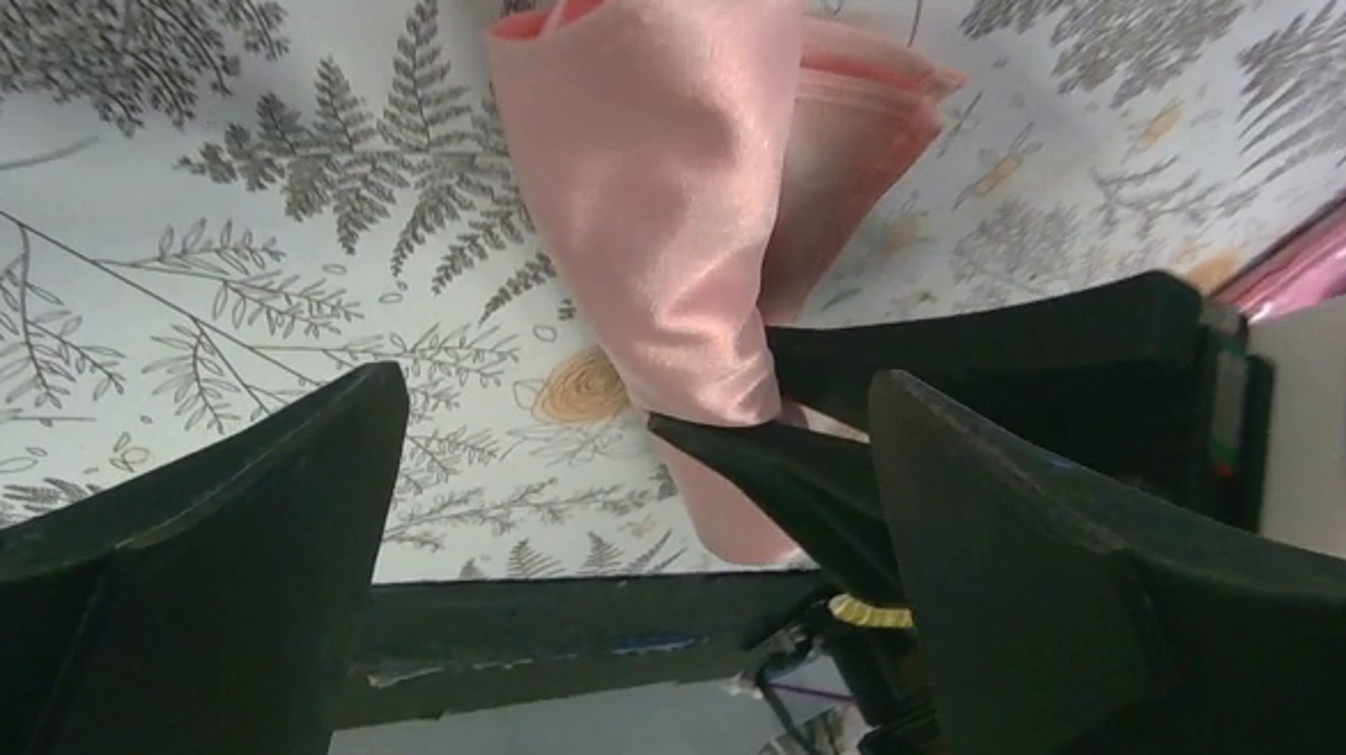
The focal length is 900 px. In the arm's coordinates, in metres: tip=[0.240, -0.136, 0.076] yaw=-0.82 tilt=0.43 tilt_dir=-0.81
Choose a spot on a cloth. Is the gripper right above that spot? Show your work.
Cloth: at (671, 175)
Going straight down, the gripper lands at: (558, 244)
Error right in the picture: about 0.019 m
Error up in the picture: about 0.018 m
Picture right, in the arm's axes = (cos(yaw), sin(yaw)) = (cos(-0.82), sin(-0.82)) = (0.682, -0.731)
Picture up, in the arm's axes = (-sin(yaw), cos(yaw)) = (0.731, 0.682)
Move = error right * picture right + error up * picture up = 0.019 * (0.682, -0.731) + 0.018 * (0.731, 0.682) = (0.026, -0.002) m
Goal = tip + move = (0.240, -0.136) + (0.026, -0.002) = (0.266, -0.138) m
Distance to move = sqrt(0.026^2 + (-0.002)^2) = 0.026 m
Lined up (within 0.02 m)? 0.026 >= 0.02, so no
